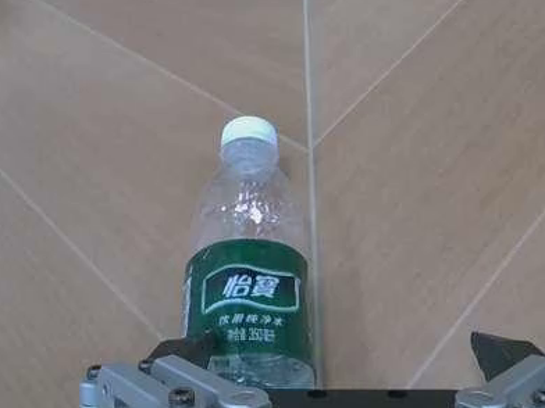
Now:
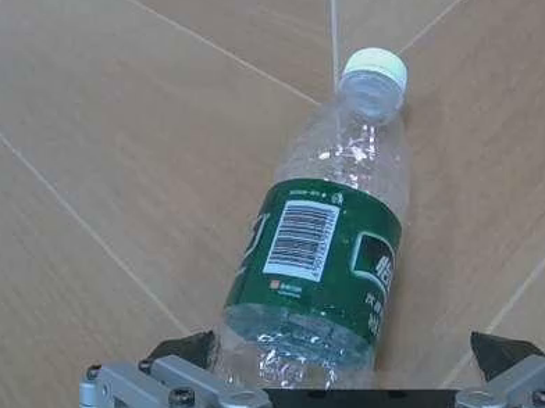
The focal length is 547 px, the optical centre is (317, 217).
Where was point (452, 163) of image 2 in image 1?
[411, 194]
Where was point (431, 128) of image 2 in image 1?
[393, 163]
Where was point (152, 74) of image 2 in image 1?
[144, 119]
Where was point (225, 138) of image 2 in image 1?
[211, 177]
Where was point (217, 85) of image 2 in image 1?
[203, 128]
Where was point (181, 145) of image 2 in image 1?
[172, 185]
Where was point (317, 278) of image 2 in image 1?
moved
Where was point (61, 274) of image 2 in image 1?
[68, 307]
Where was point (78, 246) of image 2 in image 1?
[82, 281]
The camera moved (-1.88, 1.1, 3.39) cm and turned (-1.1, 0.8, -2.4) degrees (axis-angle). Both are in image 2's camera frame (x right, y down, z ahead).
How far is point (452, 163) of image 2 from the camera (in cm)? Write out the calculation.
Match in image 1: (411, 194)
Lens distortion: small
Corrected for the turn = (411, 194) rotated by (1.1, -0.8, 2.4) degrees = (404, 187)
Disparity in x = 404 - 452 = -48 px
Pixels from centre = 404 - 317 = 87 px
Depth = (focal length × move right - pixels from centre × move ahead) / disparity = (547 × (-1.88) - 87 × 3.39) / (-48) = (-1028.36 - 294.93) / (-48) = -1323.29 / (-48) = 27.6 cm
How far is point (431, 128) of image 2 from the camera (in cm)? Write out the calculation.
Match in image 1: (393, 163)
Lens distortion: small
Corrected for the turn = (393, 163) rotated by (1.1, -0.8, 2.4) degrees = (388, 156)
Disparity in x = 388 - 431 = -43 px
Pixels from centre = 388 - 317 = 71 px
Depth = (focal length × move right - pixels from centre × move ahead) / disparity = (547 × (-1.88) - 71 × 3.39) / (-43) = (-1028.36 - 240.69) / (-43) = -1269.05 / (-43) = 29.5 cm
